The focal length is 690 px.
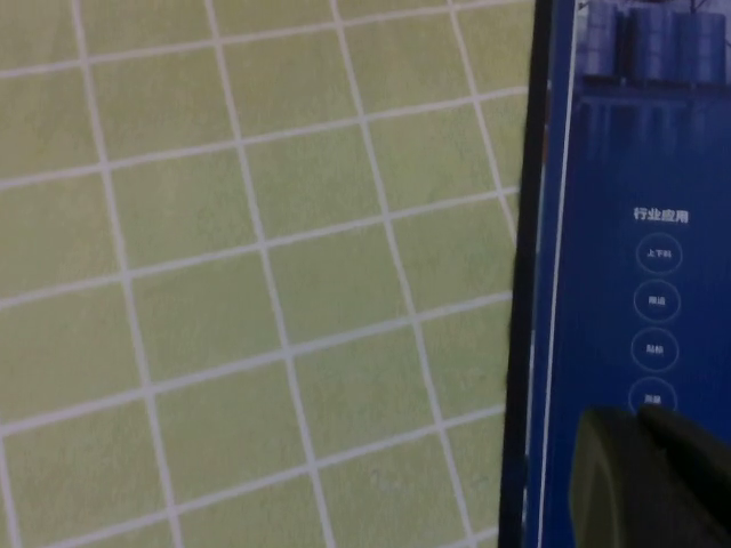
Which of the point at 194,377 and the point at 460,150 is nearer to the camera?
the point at 194,377

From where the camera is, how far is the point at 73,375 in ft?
0.84

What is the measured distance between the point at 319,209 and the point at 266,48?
0.249 feet

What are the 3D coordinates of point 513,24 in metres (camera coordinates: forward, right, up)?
(0.325, 0.071, 0.121)

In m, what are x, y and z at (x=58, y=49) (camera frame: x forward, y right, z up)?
(0.284, -0.124, 0.096)

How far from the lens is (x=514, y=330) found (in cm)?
28.5

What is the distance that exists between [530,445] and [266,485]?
104 mm

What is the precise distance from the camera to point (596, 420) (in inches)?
4.19

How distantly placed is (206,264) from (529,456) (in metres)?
0.15

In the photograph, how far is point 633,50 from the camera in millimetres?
298

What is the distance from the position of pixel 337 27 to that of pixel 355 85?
0.093 feet

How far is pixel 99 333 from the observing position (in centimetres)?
26.1

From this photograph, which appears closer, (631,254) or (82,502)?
(82,502)

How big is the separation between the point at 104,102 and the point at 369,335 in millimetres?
143

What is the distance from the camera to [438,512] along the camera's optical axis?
0.878ft

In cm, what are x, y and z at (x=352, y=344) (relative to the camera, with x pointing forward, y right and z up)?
(27.6, -0.4, -2.5)

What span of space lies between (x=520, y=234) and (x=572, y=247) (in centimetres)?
2.2

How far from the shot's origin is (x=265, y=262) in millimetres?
278

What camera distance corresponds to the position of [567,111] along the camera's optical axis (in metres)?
0.30

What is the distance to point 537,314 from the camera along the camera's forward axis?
28.6 cm
